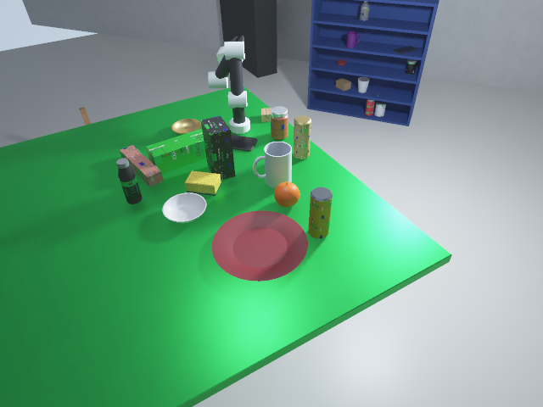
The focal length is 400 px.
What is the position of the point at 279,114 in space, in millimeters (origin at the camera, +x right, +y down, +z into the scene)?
(27, -295, 1308)

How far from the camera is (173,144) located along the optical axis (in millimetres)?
1242

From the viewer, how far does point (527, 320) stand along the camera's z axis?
5.825 ft

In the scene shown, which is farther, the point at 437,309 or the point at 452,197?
the point at 452,197

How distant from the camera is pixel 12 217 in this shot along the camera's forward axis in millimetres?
1103

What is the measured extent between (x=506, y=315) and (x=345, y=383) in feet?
2.71

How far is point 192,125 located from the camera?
1.45 metres

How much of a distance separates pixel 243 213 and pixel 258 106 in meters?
0.64

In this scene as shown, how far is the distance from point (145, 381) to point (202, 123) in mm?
696

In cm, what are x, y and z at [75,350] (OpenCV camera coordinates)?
(-39.3, 29.6, 79.9)

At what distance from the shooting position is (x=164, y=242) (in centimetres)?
102.0

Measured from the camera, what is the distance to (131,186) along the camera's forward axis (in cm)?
109.8

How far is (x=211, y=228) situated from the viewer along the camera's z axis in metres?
1.05

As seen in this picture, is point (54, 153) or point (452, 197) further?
point (452, 197)

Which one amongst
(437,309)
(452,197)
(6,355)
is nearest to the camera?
(6,355)

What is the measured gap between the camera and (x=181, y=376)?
0.76 metres

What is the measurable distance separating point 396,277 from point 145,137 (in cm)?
97.0
